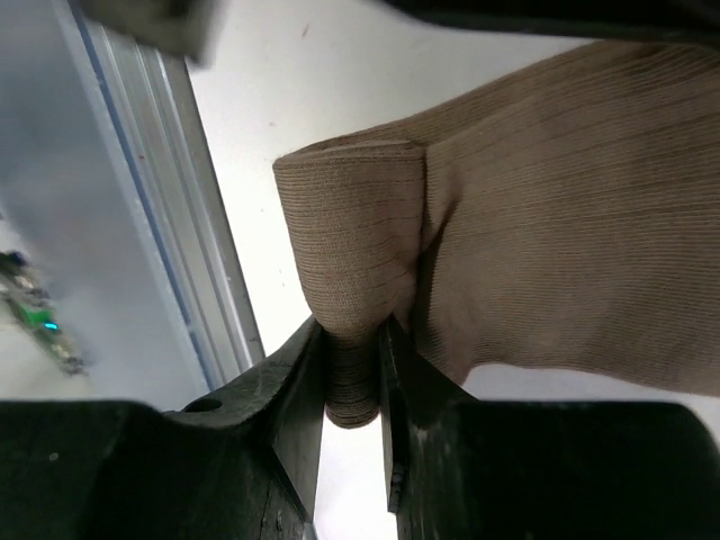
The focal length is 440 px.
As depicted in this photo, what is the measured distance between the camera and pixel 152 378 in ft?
1.41

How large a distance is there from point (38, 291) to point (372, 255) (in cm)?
67.6

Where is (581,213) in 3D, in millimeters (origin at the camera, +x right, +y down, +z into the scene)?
(51, -13, 106)

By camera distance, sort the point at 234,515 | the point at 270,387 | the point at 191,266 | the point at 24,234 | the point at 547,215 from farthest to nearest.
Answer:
the point at 24,234 > the point at 191,266 > the point at 547,215 > the point at 270,387 > the point at 234,515

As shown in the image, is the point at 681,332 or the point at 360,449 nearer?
the point at 681,332

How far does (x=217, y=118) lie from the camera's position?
18.9 cm

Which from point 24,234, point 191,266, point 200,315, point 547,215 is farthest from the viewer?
point 24,234

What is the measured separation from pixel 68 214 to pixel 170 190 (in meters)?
0.21

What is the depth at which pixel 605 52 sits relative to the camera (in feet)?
0.30

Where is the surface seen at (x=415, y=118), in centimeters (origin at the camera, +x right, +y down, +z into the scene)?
(1.3, -4.2, 12.4)

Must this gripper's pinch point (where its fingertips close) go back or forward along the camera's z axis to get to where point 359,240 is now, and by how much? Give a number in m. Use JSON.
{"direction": "back", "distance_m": 0.033}

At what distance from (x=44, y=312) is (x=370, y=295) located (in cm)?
72.9

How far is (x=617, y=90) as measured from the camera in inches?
3.63

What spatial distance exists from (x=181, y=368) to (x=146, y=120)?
203 mm

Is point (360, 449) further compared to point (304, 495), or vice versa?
point (360, 449)

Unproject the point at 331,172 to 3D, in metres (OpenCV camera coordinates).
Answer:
(-0.009, -0.023, 0.109)

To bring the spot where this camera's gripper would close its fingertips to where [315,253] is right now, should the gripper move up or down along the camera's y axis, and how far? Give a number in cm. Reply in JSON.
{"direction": "up", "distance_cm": 2.2}

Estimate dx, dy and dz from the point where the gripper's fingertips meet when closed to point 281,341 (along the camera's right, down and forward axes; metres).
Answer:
(-0.041, 0.021, 0.086)

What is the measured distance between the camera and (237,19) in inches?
6.14

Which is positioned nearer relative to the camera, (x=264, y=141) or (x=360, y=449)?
(x=264, y=141)

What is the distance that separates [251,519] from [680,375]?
0.333 feet

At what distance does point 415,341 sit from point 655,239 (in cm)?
7.6

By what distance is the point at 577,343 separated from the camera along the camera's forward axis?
12.0 cm

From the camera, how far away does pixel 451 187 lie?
0.12m

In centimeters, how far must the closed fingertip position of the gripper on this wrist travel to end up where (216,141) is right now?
10.9

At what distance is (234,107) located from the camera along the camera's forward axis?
0.18 m

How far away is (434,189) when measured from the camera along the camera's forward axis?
0.12 m
